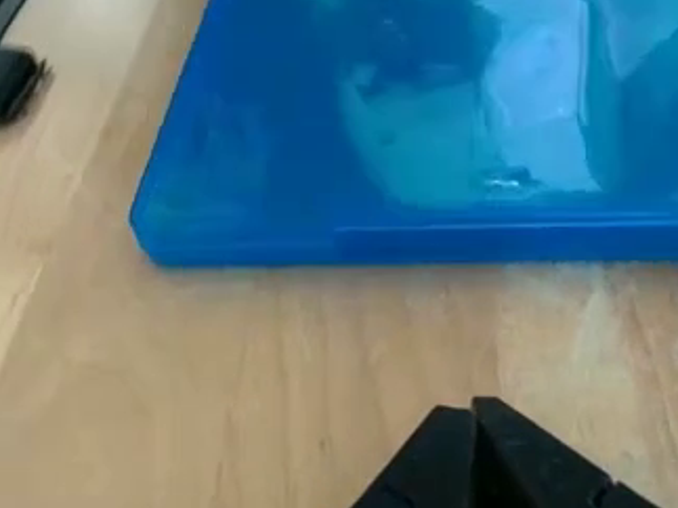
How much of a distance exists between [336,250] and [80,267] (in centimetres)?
5.5

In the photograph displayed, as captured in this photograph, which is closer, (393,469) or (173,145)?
(393,469)

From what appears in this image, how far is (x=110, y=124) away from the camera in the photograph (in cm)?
18.0

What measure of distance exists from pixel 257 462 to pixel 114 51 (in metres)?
0.135

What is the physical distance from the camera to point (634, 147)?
0.142 meters

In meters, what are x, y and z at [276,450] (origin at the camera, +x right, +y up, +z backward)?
(-0.010, -0.033, -0.114)

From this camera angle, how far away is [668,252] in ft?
0.414

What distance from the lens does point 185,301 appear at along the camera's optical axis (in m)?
0.138

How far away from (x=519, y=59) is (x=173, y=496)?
123mm

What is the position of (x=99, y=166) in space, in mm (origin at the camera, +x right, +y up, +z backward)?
(-56, 20, -170)

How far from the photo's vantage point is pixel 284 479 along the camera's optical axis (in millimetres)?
111

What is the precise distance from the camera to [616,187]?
0.136 metres

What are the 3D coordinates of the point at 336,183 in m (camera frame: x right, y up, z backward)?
(0.000, 0.014, -0.145)

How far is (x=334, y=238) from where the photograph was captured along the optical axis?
0.133 m

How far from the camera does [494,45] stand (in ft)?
0.553

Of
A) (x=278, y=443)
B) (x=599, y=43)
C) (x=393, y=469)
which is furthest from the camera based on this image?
(x=599, y=43)

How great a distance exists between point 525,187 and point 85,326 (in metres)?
0.092

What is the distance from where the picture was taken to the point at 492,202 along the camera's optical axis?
0.137m

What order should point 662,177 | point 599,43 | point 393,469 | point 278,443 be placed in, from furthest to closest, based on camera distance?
point 599,43 > point 662,177 > point 278,443 > point 393,469

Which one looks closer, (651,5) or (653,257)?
(653,257)

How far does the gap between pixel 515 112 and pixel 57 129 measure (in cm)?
11.3

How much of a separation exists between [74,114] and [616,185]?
13.4cm

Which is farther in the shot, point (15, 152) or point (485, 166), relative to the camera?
point (15, 152)
